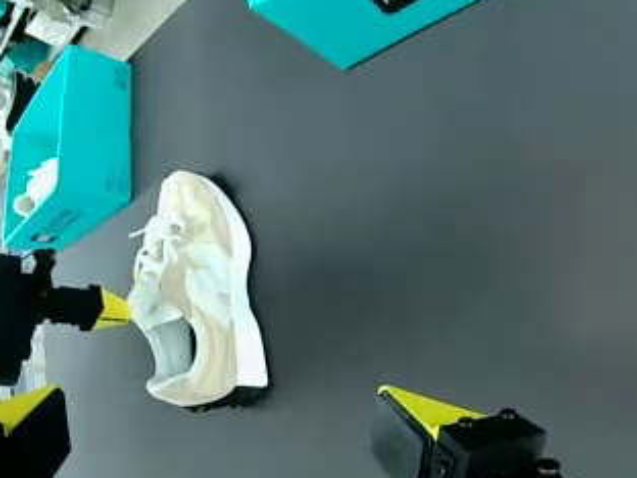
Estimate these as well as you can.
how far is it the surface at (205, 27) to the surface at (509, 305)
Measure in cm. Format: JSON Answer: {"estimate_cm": 57.4}
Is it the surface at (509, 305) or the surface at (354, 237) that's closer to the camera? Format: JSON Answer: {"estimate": "surface at (509, 305)"}
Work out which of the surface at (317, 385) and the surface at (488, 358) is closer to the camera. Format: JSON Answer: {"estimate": "surface at (488, 358)"}
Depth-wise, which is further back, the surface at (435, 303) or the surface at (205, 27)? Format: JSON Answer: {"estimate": "surface at (205, 27)"}
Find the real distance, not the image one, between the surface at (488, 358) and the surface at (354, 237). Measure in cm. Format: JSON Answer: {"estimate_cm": 16.9}
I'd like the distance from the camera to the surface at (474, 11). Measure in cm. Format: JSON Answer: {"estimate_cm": 34.8}
